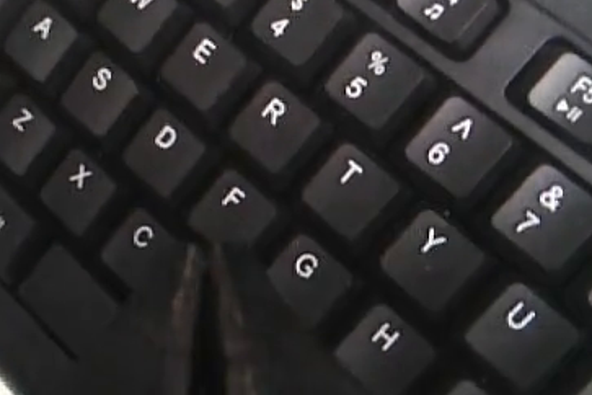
Shift the hand to face the keyboard at <180, 10>: how much over and up or down? That's 0.4 centimetres to the left and 3.6 centimetres up.
How far ahead of the fingertips is the keyboard at <180, 10>, measured along the gripper's pointing direction? About 6.3 centimetres, forward only.
